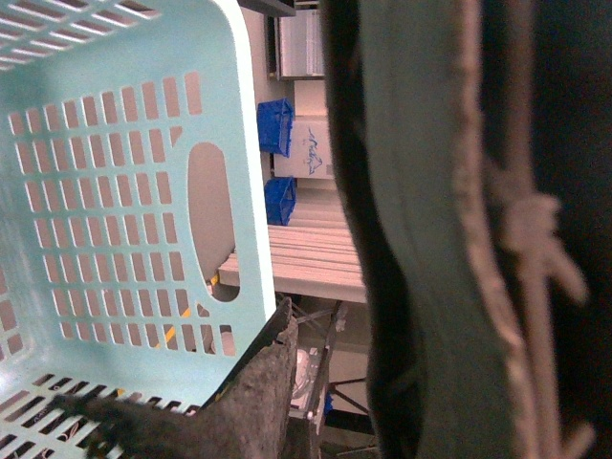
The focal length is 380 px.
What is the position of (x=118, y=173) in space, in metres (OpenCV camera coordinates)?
(-0.134, -0.044, 0.271)

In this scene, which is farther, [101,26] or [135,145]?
[135,145]

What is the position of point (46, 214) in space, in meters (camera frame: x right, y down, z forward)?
(-0.198, -0.015, 0.289)

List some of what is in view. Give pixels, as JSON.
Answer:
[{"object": "frayed tie", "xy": [535, 229]}]

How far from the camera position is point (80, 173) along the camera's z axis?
28.2 centimetres

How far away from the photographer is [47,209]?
11.35 inches

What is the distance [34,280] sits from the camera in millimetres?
303

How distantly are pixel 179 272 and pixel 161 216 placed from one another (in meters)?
0.054

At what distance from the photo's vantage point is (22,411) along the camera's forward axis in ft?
0.925

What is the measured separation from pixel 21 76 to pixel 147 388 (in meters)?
0.246

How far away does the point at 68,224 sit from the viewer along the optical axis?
0.289m

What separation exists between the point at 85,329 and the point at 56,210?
0.328 ft

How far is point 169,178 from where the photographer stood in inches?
10.15

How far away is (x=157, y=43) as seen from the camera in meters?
0.227

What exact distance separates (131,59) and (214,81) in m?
0.056

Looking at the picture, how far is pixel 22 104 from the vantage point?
0.870ft

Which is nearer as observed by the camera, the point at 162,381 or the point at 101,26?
the point at 101,26
